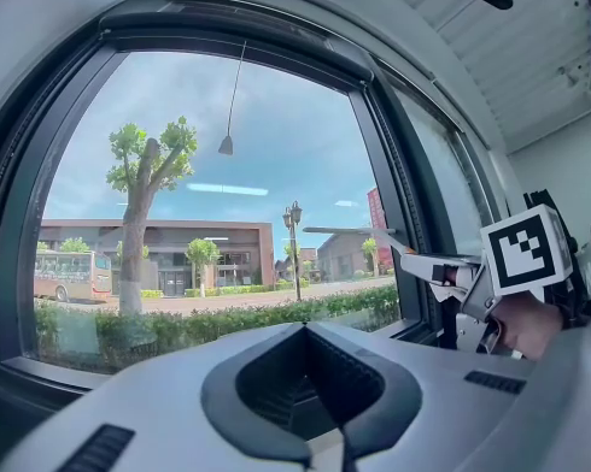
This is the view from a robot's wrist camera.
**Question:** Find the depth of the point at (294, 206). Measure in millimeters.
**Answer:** 368 millimeters.

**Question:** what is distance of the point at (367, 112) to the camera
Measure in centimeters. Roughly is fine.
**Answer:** 47 centimeters.

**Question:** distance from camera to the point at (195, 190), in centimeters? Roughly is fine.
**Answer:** 30 centimeters.

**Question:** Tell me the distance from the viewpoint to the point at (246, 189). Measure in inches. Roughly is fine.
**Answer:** 13 inches.

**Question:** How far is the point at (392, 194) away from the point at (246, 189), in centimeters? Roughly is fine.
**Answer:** 35 centimeters.

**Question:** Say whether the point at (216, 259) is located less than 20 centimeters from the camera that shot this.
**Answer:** Nope.

